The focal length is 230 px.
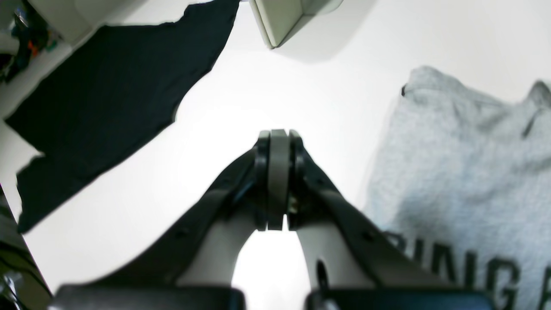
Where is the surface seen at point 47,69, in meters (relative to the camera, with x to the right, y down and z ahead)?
(-0.804, -0.305, 0.796)

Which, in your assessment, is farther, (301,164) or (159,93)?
(159,93)

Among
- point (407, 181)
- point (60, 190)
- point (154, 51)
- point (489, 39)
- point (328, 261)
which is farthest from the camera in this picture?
point (154, 51)

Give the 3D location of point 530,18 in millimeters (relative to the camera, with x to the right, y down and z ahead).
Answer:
(288, -160, 261)

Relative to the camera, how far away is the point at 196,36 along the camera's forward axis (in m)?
0.53

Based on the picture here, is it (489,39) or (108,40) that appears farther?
(108,40)

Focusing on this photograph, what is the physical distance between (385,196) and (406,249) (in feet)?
0.14

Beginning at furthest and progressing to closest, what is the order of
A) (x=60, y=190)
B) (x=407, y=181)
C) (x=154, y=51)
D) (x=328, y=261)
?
(x=154, y=51) > (x=60, y=190) > (x=407, y=181) > (x=328, y=261)

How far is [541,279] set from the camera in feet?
0.38

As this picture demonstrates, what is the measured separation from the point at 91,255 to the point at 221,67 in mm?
352

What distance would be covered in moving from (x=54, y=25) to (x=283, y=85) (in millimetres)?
881

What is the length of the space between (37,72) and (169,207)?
3.223ft

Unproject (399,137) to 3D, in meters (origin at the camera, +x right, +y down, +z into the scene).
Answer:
(0.103, -0.017, 0.200)

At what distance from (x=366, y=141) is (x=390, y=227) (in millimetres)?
108

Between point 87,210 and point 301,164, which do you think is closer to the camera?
point 301,164

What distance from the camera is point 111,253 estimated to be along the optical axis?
0.29 metres

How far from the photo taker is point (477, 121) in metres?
0.18

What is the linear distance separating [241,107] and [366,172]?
207 millimetres

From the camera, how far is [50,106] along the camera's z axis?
0.60m

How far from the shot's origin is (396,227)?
16.5 centimetres

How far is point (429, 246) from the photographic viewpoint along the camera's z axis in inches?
5.78

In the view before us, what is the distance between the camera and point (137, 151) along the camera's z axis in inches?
15.15

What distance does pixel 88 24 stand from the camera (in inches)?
31.04
